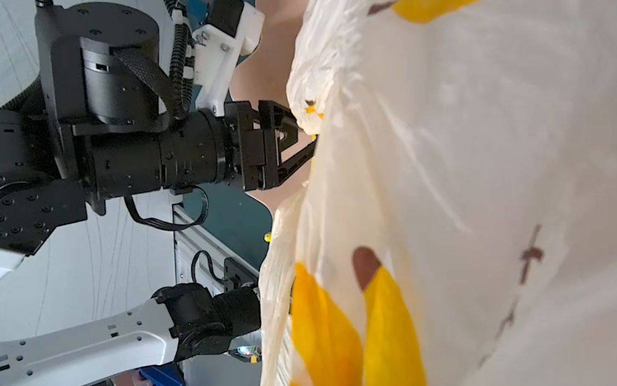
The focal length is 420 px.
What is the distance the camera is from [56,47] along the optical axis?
9.64 inches

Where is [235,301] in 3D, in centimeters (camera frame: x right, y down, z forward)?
(-10.0, 14.1, 56.1)

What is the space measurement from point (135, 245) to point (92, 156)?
59.7cm

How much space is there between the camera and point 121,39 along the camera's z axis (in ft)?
0.849

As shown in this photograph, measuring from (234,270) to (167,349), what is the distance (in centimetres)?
20.6

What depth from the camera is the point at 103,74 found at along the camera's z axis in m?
0.262

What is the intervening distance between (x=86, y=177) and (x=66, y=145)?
26mm

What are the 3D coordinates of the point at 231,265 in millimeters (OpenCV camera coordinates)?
(-123, 111, 663)

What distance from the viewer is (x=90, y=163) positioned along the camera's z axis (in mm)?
278

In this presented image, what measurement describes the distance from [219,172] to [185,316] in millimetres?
238

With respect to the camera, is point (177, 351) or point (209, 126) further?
point (177, 351)

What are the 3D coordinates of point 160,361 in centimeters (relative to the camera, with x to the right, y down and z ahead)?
(-17.5, 18.7, 46.9)

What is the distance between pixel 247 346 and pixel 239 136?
43.9 centimetres

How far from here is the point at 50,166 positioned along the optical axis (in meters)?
0.263

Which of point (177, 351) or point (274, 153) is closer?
point (274, 153)

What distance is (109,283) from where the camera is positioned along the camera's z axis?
0.814m

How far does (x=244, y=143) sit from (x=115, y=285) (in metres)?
0.637

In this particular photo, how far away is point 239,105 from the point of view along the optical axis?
0.335 m

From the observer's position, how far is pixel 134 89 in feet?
0.898

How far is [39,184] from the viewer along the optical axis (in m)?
0.258
